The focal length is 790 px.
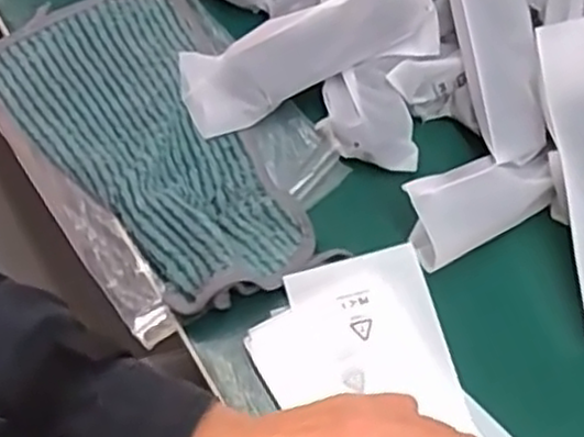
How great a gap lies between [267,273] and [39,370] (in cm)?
13.0

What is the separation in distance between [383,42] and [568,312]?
6.97 inches

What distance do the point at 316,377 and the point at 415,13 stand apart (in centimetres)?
20.5

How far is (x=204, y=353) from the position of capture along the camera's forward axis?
395 millimetres

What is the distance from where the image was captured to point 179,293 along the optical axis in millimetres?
399

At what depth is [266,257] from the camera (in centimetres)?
41.5

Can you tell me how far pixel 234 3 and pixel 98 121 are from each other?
113 mm

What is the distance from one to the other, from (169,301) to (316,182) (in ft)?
0.338

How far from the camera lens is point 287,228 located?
42.1 cm

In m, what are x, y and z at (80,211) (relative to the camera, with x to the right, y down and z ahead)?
(-0.114, -0.004, 0.437)

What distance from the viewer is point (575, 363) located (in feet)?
1.300

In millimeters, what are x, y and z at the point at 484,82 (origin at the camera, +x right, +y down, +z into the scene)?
(104, -73, 421)

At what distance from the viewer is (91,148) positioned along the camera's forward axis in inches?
17.33

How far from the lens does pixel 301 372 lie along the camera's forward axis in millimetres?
386

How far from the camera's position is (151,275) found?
418 mm

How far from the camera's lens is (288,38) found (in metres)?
0.440

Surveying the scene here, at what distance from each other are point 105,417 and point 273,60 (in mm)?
219

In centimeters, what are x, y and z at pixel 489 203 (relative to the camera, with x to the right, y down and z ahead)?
(10.4, -0.8, 41.3)
